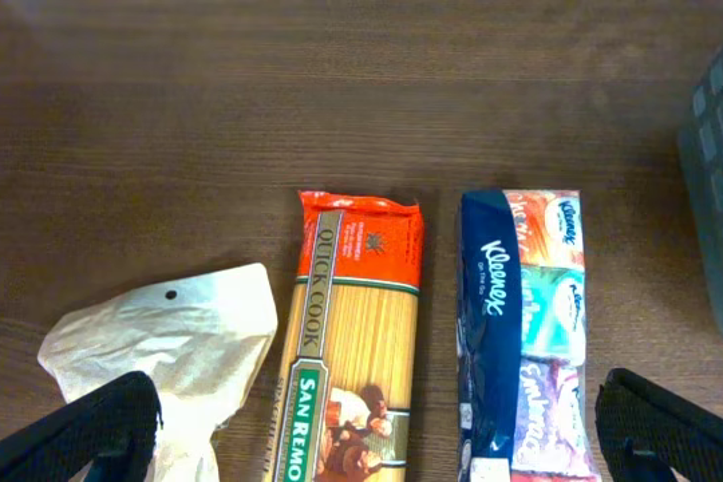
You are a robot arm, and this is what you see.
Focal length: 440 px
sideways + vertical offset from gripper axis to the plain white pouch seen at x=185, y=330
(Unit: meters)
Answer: Left: 0.136 meters, then down: 0.107 meters.
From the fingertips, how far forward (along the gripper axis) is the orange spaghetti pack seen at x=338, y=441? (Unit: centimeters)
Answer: About 10.3 centimeters.
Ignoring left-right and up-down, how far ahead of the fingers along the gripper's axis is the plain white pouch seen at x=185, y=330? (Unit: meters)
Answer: About 0.163 meters.
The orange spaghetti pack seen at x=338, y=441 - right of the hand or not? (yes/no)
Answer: No.
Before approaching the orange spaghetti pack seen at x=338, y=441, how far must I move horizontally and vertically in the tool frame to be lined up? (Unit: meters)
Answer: Left: 0.029 meters, then down: 0.141 meters.
